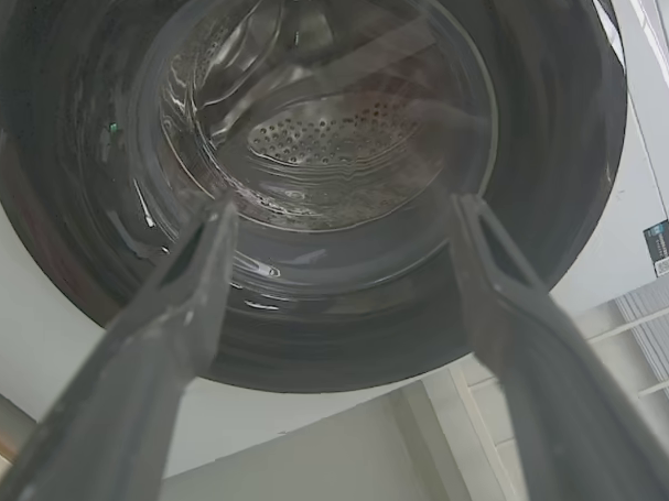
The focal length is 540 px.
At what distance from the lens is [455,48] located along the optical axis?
0.411 meters

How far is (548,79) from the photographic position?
394 mm

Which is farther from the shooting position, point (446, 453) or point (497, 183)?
point (446, 453)

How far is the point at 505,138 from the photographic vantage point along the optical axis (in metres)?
0.437

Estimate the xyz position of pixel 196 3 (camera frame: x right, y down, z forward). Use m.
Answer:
(-0.104, -0.184, 0.388)

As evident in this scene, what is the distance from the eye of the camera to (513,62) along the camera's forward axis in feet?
1.294

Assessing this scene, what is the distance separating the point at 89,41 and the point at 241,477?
2.728 ft

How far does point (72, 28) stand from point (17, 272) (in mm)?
262

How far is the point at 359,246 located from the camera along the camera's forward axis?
55.9 cm

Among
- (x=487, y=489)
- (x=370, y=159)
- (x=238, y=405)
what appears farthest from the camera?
(x=487, y=489)

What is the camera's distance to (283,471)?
1126 mm

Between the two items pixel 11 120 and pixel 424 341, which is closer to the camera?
pixel 11 120

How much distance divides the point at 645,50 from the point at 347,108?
0.253 metres

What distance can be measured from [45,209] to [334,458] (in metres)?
1.056

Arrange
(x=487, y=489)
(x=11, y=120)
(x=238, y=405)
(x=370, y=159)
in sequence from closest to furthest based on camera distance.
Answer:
(x=11, y=120) < (x=370, y=159) < (x=238, y=405) < (x=487, y=489)

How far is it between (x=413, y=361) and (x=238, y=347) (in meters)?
0.168

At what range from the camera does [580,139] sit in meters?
0.412

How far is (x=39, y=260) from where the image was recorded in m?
0.468

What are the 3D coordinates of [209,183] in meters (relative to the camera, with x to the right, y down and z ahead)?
(-0.121, -0.066, 0.528)

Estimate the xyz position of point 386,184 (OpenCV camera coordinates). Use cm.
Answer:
(5.0, -6.5, 53.0)

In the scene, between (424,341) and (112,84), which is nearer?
(112,84)

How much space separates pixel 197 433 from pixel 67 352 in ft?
0.587

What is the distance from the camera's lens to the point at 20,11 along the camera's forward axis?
35.0 centimetres
